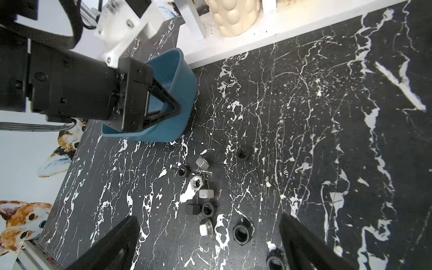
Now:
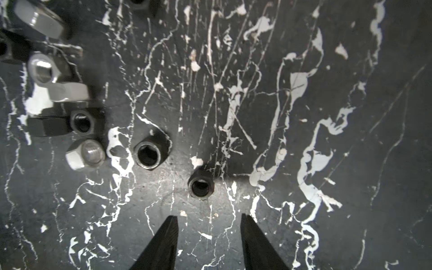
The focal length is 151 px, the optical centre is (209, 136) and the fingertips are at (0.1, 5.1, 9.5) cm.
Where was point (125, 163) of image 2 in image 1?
[224, 238]
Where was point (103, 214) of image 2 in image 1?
out of view
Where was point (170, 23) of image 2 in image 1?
[255, 164]
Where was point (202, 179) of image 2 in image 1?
[276, 259]
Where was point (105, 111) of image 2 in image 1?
[217, 204]
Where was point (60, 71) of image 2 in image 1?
[203, 183]
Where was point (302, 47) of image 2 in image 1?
[334, 178]
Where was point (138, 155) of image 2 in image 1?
[235, 233]
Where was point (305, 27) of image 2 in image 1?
[332, 168]
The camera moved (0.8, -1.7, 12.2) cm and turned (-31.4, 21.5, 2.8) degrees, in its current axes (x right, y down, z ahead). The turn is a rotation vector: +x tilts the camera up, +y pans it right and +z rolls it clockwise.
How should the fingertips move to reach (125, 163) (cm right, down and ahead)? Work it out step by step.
Match in image 1: (224, 238)
Lens distortion: small
Corrected for the turn = (224, 238) rotated by (31.4, -21.5, -2.8) degrees = (170, 144)
Disparity in x = 170 - 125 = 45 px
Pixels from centre = 170 - 209 = -39 px
Depth = (focal length · move right - pixels from centre · move ahead) / disparity = (151 · 0.8 - (-39) · 12.2) / 45 = (120.8 - (-475.8)) / 45 = 596.6 / 45 = 13.3 cm
Right of the camera ≈ -7.4 cm
Down from the camera ≈ 2.2 cm
Offset = (right, down, depth) - fingertips = (-7.4, 2.2, 13.3) - (0.1, 5.1, 9.5) = (-7.5, -2.9, 3.8) cm
Would the fingertips close on that exact spot? no
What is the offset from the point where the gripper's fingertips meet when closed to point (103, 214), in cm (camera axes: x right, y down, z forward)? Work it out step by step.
Match in image 1: out of view, so can't triangulate
Depth by eye ≈ 15.1 cm
Right of the camera ≈ -10.7 cm
Down from the camera ≈ 7.2 cm
Offset = (right, down, depth) - fingertips = (-10.7, 7.2, 15.1) - (0.1, 5.1, 9.5) = (-10.8, 2.1, 5.6) cm
Would the fingertips close on that exact spot? no
